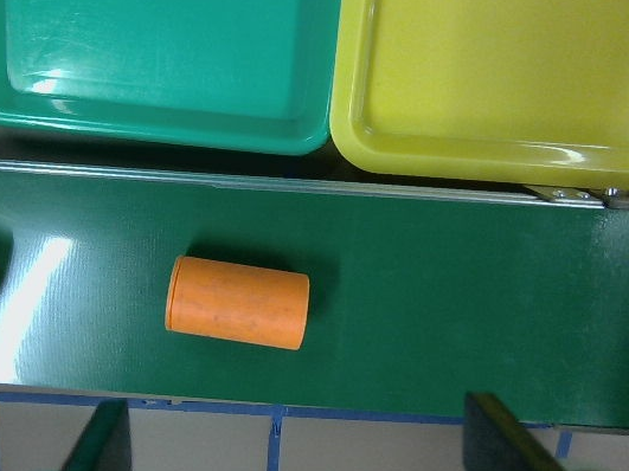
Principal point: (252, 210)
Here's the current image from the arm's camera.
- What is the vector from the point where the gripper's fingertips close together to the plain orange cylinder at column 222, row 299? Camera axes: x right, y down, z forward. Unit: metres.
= [-0.029, -0.007, 0.154]
